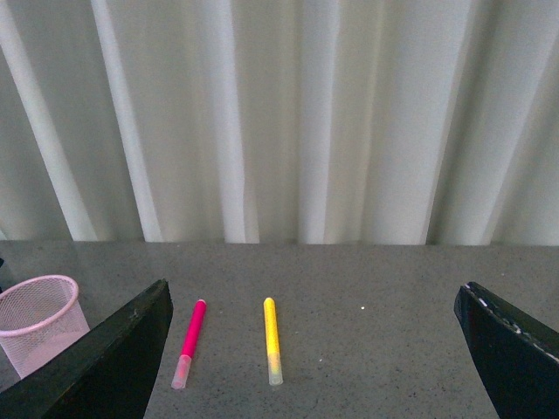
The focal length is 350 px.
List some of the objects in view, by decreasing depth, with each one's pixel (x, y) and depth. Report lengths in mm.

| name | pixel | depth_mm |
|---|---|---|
| yellow marker | [272, 342] | 432 |
| pink mesh basket | [40, 317] | 403 |
| pink marker | [179, 381] | 389 |

